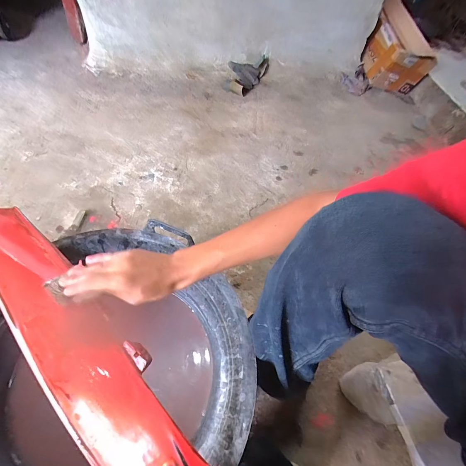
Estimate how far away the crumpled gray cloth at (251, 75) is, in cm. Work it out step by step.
Opposite edges: (228, 89), (268, 57)
Actual span ≈ 24.2 cm
Span in pixels = √((268 - 228)² + (89 - 57)²) = 51 px
Focal length ≈ 260 px
Depth = focal length · actual span / span in pixels = 260 · 24.2 / 51 = 123.4 cm
